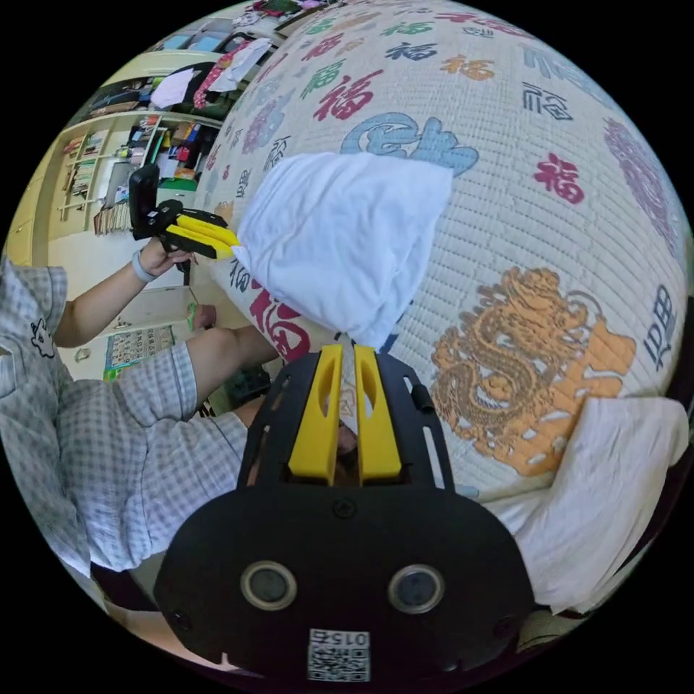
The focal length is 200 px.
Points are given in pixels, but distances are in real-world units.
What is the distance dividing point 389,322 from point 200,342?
0.413 m

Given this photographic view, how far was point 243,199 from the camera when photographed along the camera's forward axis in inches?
11.37

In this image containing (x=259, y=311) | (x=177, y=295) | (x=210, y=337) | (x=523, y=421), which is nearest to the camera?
(x=523, y=421)

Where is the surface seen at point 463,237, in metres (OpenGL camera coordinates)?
(0.085, 0.086, -0.124)

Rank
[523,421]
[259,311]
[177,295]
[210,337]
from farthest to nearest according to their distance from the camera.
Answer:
[177,295], [210,337], [259,311], [523,421]

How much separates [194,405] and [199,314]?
1480mm

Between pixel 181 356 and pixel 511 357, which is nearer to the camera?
pixel 511 357

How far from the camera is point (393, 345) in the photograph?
180 millimetres

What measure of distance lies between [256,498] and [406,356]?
0.508ft

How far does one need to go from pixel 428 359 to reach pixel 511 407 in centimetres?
8.1

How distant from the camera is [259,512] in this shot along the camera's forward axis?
0.042 metres

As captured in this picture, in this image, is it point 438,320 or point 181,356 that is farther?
point 181,356

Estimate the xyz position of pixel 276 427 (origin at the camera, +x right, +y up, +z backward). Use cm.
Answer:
(-2.8, -2.8, -7.1)

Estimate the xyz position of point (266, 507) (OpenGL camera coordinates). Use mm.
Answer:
(-22, -42, -43)

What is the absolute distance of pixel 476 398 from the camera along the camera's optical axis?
0.472 ft

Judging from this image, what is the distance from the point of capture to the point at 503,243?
4.23 inches

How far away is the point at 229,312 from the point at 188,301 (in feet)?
3.428

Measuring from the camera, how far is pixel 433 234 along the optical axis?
136 millimetres

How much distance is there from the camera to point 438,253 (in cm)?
13.9

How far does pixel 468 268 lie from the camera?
12.8 centimetres

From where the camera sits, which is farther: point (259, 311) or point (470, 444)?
point (259, 311)

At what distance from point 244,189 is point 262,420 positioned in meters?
0.430

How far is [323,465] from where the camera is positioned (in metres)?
0.060
